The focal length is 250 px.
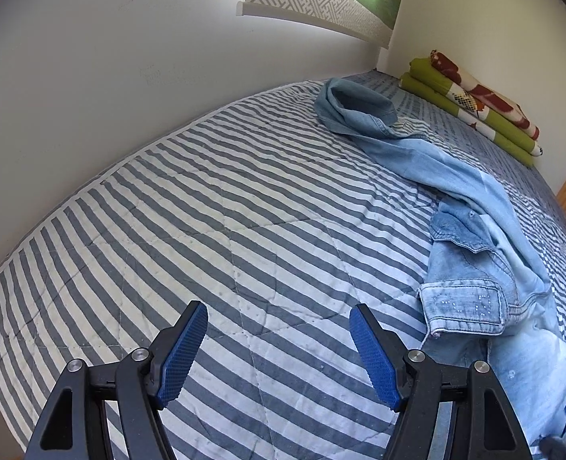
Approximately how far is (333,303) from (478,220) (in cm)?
19.8

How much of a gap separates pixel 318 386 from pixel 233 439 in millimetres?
69

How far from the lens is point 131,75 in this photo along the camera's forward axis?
242mm

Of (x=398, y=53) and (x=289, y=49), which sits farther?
(x=398, y=53)

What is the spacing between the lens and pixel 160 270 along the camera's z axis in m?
0.190

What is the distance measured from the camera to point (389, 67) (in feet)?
4.079

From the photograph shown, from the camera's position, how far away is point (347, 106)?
414 millimetres

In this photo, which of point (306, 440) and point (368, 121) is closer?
point (306, 440)

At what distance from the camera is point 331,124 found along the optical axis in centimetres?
39.8

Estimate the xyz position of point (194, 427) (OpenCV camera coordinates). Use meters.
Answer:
(-0.056, 0.127, 0.112)

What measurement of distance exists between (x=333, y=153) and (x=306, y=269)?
0.206 meters

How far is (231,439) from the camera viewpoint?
11.1cm

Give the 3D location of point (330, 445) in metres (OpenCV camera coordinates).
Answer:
(0.033, 0.141, 0.113)

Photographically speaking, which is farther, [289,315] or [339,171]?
[339,171]

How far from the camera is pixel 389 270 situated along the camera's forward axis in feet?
0.713

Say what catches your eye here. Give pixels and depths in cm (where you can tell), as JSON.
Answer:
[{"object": "patterned roller blind", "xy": [305, 2]}, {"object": "quilted spread", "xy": [217, 207], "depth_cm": 24.9}]

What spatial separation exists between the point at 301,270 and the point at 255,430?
13.5 centimetres

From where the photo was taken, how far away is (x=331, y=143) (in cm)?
36.8
